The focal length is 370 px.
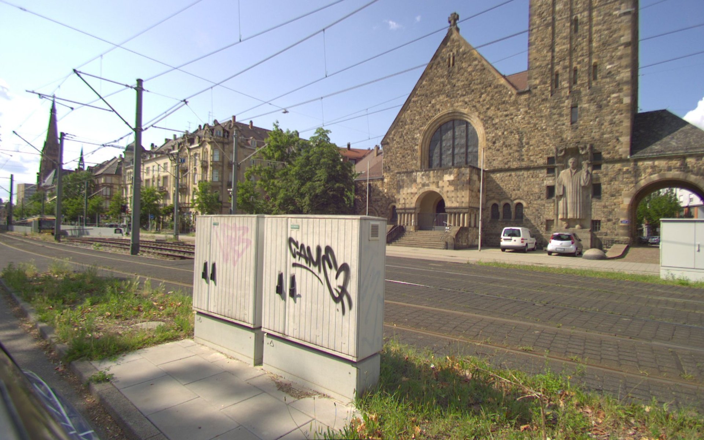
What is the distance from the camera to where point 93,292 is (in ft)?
23.3

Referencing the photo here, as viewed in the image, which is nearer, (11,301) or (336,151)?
(11,301)

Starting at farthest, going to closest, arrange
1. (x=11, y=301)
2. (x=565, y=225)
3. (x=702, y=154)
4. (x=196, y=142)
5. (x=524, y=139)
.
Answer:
(x=196, y=142)
(x=524, y=139)
(x=565, y=225)
(x=702, y=154)
(x=11, y=301)

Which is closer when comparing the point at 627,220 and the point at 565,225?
the point at 627,220

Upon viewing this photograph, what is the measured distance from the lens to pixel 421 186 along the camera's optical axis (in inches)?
1319

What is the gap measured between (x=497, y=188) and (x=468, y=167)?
13.2ft

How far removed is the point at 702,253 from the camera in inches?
407

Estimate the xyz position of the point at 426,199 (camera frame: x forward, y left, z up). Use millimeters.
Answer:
(36510, -8015, 1860)

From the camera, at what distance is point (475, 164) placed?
3472 centimetres

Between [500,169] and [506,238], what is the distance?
26.3 ft

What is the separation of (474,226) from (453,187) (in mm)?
3844

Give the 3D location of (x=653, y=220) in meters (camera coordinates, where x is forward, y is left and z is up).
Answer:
(79.24, -66.43, -0.28)

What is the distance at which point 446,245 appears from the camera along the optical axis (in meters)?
28.8

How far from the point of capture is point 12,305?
6242mm

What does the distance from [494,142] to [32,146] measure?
3546 cm

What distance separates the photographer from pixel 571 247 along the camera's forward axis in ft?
77.8

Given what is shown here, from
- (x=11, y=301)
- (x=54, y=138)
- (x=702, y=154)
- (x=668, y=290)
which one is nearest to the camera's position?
(x=11, y=301)

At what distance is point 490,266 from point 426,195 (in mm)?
23083

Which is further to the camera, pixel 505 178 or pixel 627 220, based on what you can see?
pixel 505 178

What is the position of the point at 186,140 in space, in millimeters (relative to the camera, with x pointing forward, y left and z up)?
(73533, 32192, 15201)

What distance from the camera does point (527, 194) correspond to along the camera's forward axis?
30.7m

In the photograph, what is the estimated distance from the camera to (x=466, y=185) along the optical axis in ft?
100

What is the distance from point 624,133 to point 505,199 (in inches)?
367
